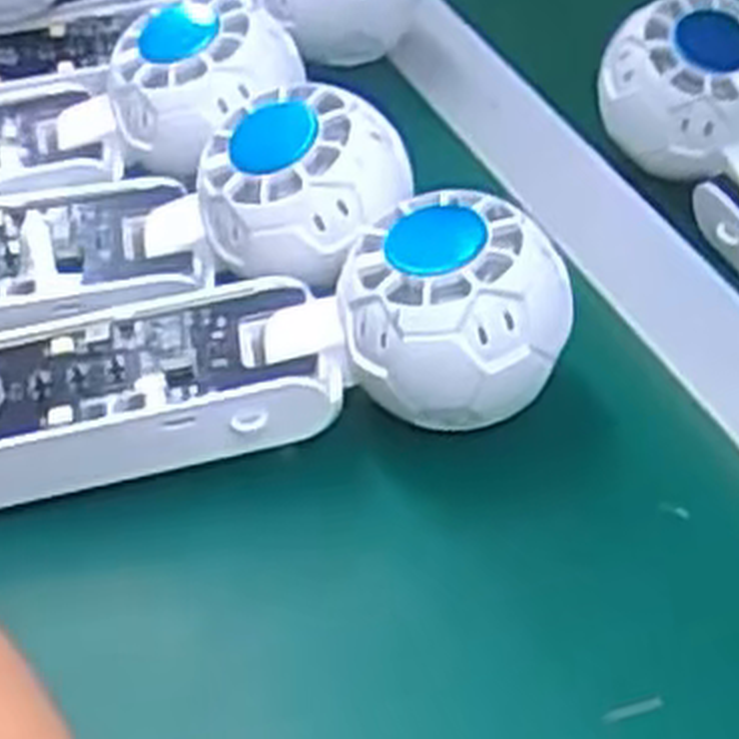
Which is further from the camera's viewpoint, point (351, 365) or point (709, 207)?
point (709, 207)

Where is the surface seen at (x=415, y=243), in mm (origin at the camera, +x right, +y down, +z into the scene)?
(12, -33, 351)

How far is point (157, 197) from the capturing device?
0.416 meters

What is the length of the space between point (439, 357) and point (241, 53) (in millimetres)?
135

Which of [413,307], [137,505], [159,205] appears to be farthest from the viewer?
[159,205]

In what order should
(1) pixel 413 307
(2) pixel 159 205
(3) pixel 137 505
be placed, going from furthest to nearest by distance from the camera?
1. (2) pixel 159 205
2. (3) pixel 137 505
3. (1) pixel 413 307

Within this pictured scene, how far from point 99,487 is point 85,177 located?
10.9 cm

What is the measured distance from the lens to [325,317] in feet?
1.200

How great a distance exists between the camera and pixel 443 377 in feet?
1.130

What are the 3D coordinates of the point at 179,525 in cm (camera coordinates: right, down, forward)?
(-5.1, 4.2, 37.2)

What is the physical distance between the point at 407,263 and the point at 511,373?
39mm

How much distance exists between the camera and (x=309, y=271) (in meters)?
0.381

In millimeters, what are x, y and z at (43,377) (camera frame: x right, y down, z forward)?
(-87, 2, 367)

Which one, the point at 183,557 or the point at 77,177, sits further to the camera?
the point at 77,177

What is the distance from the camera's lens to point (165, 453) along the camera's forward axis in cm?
35.9

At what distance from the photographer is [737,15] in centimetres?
44.5

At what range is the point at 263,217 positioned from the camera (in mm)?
380

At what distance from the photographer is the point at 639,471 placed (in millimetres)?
366

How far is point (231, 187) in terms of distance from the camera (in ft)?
1.255

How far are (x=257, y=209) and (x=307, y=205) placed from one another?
0.046 ft

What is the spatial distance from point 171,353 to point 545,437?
0.344 feet

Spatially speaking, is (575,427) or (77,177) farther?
(77,177)

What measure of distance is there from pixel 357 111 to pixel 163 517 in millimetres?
129
